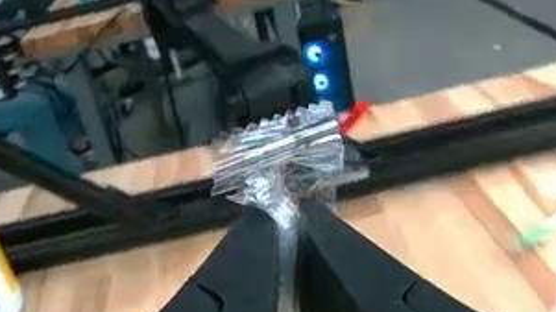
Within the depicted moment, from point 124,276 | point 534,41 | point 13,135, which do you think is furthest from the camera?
point 534,41

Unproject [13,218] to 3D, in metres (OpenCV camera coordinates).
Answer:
(-0.301, 0.071, 0.666)

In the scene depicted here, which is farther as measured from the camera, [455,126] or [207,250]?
[455,126]

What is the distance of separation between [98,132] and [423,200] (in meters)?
1.294

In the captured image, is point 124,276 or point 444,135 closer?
point 124,276

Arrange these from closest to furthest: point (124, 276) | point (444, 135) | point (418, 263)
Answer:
point (418, 263), point (124, 276), point (444, 135)

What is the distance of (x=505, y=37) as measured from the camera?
289.5cm

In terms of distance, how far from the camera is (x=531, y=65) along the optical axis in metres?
2.584

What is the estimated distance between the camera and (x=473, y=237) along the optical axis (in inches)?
19.89

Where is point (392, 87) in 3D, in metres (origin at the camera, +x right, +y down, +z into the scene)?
(0.493, -0.300, 2.649)

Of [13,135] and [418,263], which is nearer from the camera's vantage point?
[418,263]

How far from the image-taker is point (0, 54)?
157.2 centimetres

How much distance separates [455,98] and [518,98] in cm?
6.9

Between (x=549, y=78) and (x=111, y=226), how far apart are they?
523 millimetres

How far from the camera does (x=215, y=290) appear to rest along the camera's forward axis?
74mm

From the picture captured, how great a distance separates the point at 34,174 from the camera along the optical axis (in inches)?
20.97

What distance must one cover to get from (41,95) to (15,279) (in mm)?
1216

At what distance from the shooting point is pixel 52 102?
1.649 meters

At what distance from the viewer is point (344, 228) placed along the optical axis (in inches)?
3.84

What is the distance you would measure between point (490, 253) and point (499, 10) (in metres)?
3.049

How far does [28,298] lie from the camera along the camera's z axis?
0.543 metres

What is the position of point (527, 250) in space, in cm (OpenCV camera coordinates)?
(19.2, 7.2, 48.0)

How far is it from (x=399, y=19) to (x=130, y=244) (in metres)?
3.108
